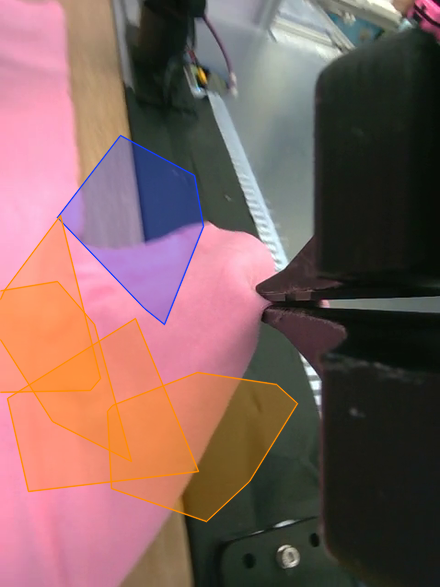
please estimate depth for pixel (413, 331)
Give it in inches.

From where the picture was taken, pixel (413, 331) is about 2.4 in away.

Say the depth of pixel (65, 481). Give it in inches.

The distance between the lens and pixel (65, 481) is 6.8 in.

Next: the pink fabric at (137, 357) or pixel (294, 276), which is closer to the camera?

Comparing the pink fabric at (137, 357) with pixel (294, 276), the nearer to the camera is pixel (294, 276).

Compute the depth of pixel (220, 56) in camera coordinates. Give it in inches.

Seen from the camera, pixel (220, 56) lies at a depth of 21.6 in.

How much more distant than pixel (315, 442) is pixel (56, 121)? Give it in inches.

The front-to-back separation from pixel (315, 442) back to pixel (56, 121) is 3.9 in.

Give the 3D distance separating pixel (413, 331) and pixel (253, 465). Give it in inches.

The segment joining pixel (413, 331) and pixel (253, 465) has a length of 6.9 in.

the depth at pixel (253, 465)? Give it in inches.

As far as I can tell, pixel (253, 465) is 8.3 in from the camera.

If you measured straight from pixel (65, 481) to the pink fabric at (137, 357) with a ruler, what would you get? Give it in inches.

The Euclidean distance from pixel (65, 481) to the pink fabric at (137, 357) measures 2.8 in.

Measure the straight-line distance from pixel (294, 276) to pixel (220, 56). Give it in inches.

A string stretched from pixel (294, 276) to pixel (220, 56) would measure 22.5 in.

